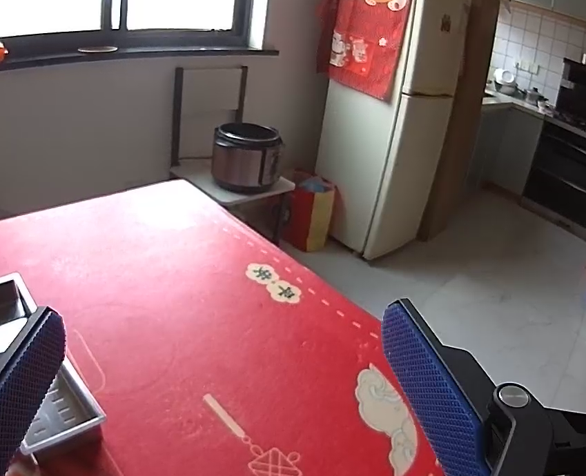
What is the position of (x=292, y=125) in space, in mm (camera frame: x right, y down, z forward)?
(4, -579, 2169)

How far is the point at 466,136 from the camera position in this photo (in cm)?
226.6

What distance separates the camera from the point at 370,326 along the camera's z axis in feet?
2.060

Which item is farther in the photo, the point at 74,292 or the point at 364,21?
the point at 364,21

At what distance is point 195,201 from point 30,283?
0.398 meters

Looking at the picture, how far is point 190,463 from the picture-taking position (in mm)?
389

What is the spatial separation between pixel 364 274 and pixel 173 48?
1357 millimetres

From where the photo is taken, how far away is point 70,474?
1.105 ft

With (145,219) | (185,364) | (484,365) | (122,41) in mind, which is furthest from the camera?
(484,365)

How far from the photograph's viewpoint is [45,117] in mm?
1256

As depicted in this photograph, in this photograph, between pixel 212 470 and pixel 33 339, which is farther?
pixel 212 470

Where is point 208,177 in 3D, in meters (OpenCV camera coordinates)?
(-0.342, -0.244, 1.693)

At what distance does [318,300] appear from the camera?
2.179 ft

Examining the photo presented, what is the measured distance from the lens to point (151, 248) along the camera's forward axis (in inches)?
27.64

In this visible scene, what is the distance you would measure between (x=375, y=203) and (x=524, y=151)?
202.6cm

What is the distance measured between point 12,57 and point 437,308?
205.2cm

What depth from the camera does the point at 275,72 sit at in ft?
6.376

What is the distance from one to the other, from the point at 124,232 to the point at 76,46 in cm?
103.4

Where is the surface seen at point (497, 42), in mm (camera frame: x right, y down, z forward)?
(2064, -1790, 3473)

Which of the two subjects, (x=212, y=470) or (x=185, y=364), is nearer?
(x=212, y=470)

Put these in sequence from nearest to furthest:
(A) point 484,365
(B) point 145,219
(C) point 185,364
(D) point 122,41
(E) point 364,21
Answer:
(C) point 185,364
(B) point 145,219
(D) point 122,41
(A) point 484,365
(E) point 364,21

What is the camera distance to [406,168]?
1987mm

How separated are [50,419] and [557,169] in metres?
3.653
